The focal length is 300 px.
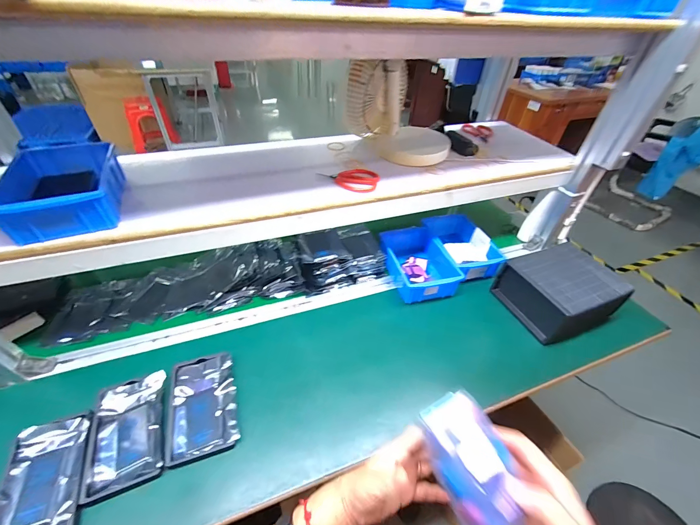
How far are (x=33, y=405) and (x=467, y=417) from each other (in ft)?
2.123

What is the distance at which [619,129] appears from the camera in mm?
595

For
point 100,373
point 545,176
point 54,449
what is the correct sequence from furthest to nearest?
point 545,176, point 100,373, point 54,449

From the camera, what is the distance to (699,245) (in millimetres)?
1924

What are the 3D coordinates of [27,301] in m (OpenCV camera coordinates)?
(-0.644, 0.079, 0.599)

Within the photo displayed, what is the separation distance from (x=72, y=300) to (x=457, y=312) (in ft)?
2.678

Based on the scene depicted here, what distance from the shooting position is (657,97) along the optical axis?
53.4 centimetres

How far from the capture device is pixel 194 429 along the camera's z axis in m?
0.457

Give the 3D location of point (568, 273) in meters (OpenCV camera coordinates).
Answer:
(0.448, 0.023, 0.615)

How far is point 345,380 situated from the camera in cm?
53.6

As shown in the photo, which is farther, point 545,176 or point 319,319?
point 545,176

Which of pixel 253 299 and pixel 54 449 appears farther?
pixel 253 299

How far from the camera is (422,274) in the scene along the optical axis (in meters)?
0.716

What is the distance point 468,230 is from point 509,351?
13.22 inches

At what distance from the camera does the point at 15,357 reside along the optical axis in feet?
1.610

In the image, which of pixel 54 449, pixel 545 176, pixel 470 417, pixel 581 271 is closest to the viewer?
pixel 470 417

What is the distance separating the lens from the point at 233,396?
492 millimetres

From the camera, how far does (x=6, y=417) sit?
1.509 feet

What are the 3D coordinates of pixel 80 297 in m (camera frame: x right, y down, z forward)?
(-0.559, 0.074, 0.624)

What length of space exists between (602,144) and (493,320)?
1.414ft

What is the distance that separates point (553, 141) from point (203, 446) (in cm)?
287.7

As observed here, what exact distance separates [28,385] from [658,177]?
9.733 feet
